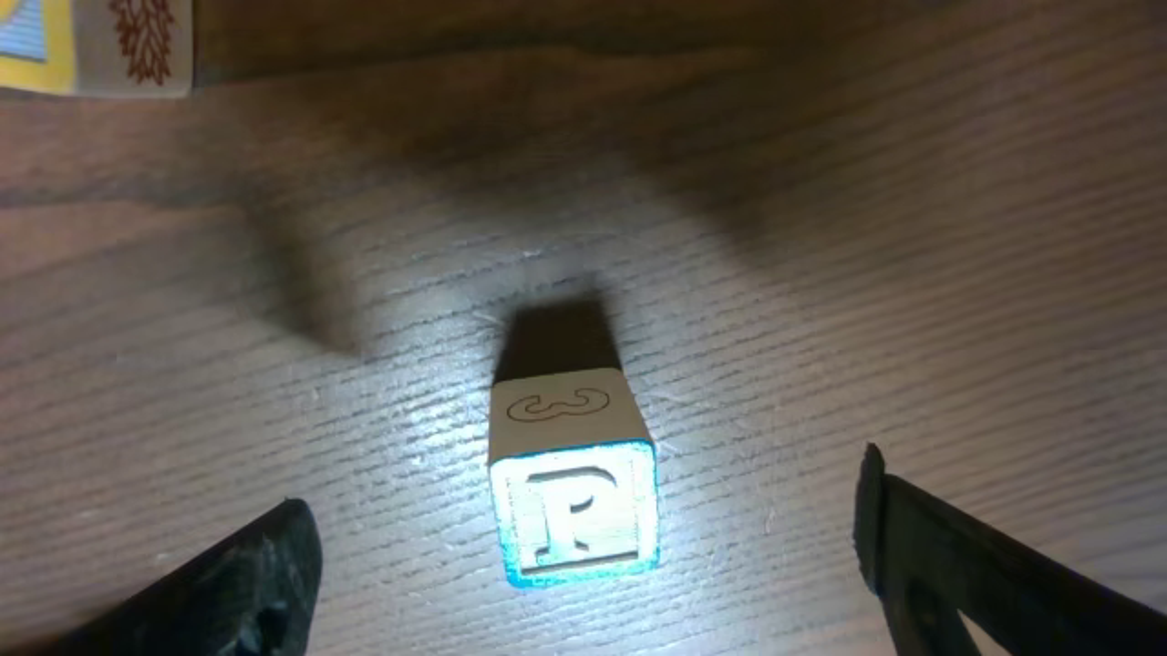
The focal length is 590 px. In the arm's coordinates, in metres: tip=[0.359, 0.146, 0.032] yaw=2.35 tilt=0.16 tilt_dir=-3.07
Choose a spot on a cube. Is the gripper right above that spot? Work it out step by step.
Cube: pixel (573, 454)
Where the gripper would land: (569, 494)
Error right in the image ≈ 0.000 m
Error up in the image ≈ 0.008 m
Image right, in the arm's axes = (cos(yaw), sin(yaw)) = (cos(2.35), sin(2.35)) = (-0.703, 0.711)
Image up, in the arm's axes = (-sin(yaw), cos(yaw)) = (-0.711, -0.703)
Move = error right × image right + error up × image up = 0.000 × (-0.703, 0.711) + 0.008 × (-0.711, -0.703) = (-0.006, -0.006) m
Target = tip + move = (0.359, 0.146) + (-0.006, -0.006) = (0.353, 0.140) m
Distance to move = √((-0.006)² + (-0.006)²) = 0.008 m
Lined up (within 0.02 m)? 0.008 < 0.02, so yes
